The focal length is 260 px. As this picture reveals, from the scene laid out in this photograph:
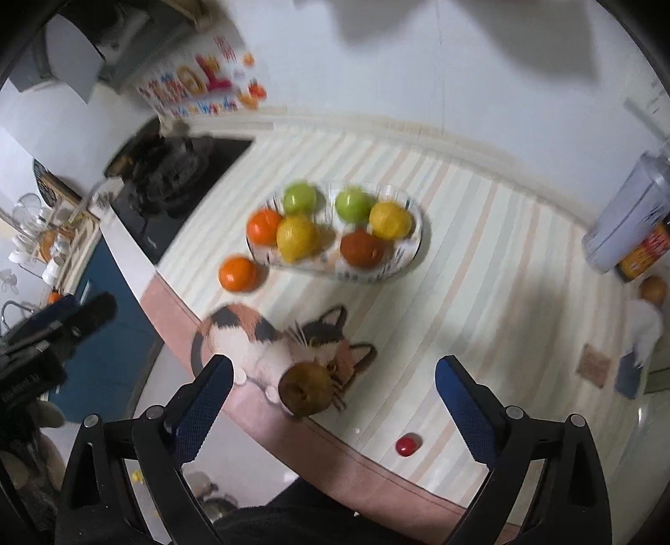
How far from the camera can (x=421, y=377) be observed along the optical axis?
286mm

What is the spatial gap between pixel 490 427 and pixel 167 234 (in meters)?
0.658

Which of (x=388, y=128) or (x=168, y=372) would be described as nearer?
(x=388, y=128)

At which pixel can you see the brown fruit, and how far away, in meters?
[307, 389], 0.264 meters

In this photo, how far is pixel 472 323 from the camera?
11.47 inches

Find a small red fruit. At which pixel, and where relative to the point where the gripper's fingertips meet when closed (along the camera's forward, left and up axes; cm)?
[407, 445], offset (11.7, -8.4, -14.4)

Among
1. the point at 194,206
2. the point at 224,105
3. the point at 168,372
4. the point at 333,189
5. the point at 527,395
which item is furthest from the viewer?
the point at 168,372

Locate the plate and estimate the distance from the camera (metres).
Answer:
(413, 245), 0.325 metres

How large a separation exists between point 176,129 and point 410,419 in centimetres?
126.0

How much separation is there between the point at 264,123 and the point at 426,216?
0.502 m

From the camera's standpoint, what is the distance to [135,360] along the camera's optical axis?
117.6 centimetres

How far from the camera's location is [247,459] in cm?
99.9

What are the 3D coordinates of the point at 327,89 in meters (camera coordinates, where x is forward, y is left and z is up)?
(0.397, 0.011, 0.378)

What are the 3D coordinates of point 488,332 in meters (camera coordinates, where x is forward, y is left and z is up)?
(0.281, -0.196, -0.059)

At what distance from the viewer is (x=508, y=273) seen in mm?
298

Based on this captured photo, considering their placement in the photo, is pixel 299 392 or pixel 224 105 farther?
pixel 224 105

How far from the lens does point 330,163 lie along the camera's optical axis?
0.453 m

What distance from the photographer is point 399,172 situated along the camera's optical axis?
404 millimetres

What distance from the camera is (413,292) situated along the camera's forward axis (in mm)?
327

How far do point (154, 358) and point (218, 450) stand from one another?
718 millimetres
